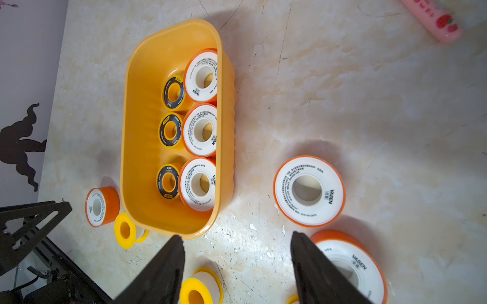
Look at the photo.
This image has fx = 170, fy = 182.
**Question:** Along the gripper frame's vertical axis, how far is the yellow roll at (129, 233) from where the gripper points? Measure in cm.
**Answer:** down by 17.9

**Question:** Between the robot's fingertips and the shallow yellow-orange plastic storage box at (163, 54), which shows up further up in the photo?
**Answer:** the shallow yellow-orange plastic storage box at (163, 54)

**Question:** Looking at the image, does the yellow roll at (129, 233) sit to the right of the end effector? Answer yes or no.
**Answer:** no

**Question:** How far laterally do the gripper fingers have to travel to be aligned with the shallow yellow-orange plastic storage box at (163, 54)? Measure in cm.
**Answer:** left by 11.9

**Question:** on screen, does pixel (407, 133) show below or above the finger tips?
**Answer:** above

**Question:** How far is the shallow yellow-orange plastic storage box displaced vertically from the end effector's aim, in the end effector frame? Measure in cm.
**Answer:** up by 9.0

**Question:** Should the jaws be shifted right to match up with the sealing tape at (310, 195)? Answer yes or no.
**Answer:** yes

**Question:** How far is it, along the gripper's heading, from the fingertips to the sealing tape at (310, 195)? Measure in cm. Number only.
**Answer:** 9.8

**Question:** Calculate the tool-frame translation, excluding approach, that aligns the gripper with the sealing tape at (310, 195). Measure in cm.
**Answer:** right by 8.6, down by 5.3

